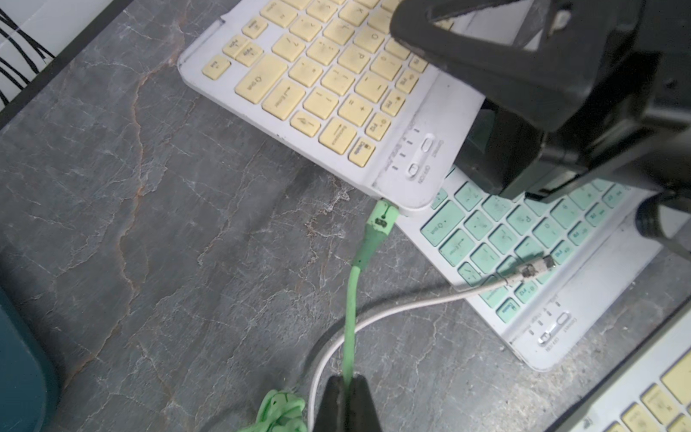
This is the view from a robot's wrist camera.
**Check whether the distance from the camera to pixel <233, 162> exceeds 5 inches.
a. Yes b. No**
a

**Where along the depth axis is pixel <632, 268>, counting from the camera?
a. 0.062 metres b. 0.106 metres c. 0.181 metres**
c

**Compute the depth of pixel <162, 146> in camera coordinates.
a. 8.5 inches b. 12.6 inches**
a

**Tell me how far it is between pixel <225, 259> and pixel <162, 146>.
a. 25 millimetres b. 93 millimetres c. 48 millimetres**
b

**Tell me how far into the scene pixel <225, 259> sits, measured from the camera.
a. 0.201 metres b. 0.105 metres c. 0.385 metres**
a

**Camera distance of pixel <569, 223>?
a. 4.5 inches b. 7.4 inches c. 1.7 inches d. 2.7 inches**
b

